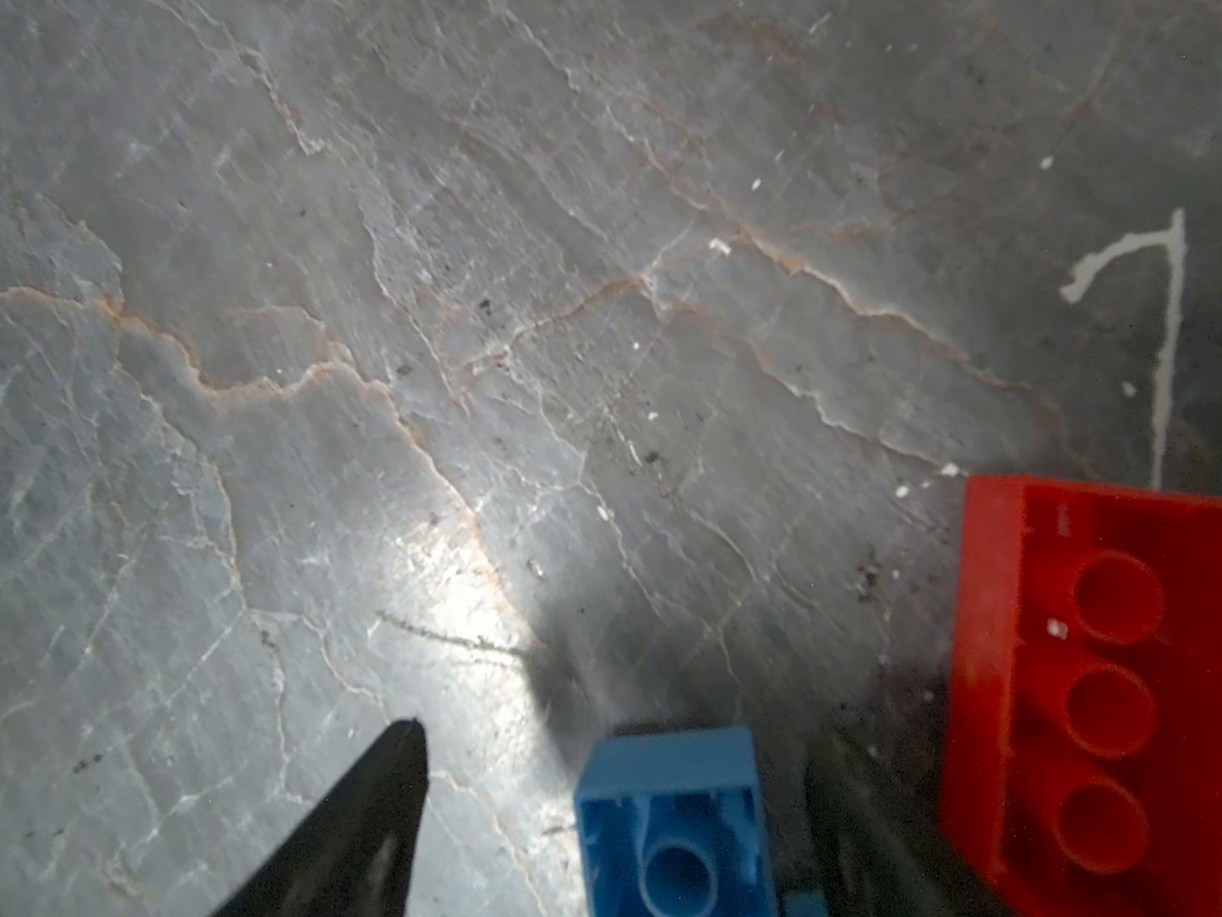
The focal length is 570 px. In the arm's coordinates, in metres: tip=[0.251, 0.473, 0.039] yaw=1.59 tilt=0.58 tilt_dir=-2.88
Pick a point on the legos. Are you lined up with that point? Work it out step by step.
Legos: pixel (1089, 681)
Spot straight below the gripper: (632, 691)
Offset right in the picture ~ 0.076 m
Offset up in the picture ~ 0.012 m
Picture right, in the arm's axes = (cos(yaw), sin(yaw)) = (cos(1.59), sin(1.59)) = (-0.019, 1.000)
Picture up, in the arm's axes = (-sin(yaw), cos(yaw)) = (-1.000, -0.019)
Move = offset right * picture right + offset up * picture up = 0.076 * (-0.019, 1.000) + 0.012 * (-1.000, -0.019) = (-0.013, 0.076) m
Target = tip + move = (0.251, 0.473) + (-0.013, 0.076) = (0.238, 0.549) m
Distance to move = sqrt((-0.013)**2 + 0.076**2) = 0.077 m
Lined up (within 0.02 m)? 0.077 >= 0.02, so no
